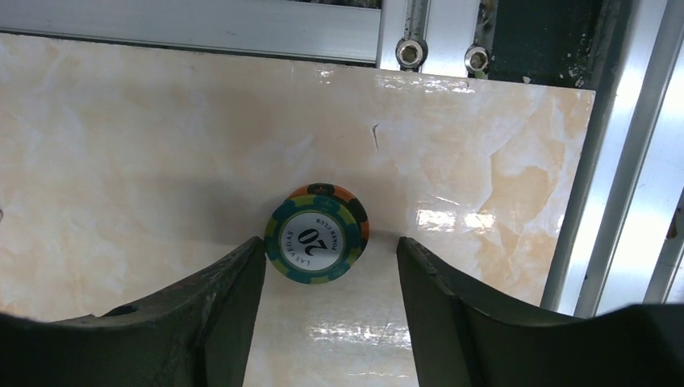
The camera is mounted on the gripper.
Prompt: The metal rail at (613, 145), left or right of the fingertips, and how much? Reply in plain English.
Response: The side offset from the fingertips to the metal rail at (613, 145) works out to 4.5 inches right.

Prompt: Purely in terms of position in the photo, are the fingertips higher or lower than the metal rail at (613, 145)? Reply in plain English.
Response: The fingertips are lower in the photo.

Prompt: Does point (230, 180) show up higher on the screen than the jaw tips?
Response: Yes.

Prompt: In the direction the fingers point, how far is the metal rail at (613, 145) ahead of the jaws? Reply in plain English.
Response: The fingertips would draw level with the metal rail at (613, 145) after a forward move of 1.0 inches.

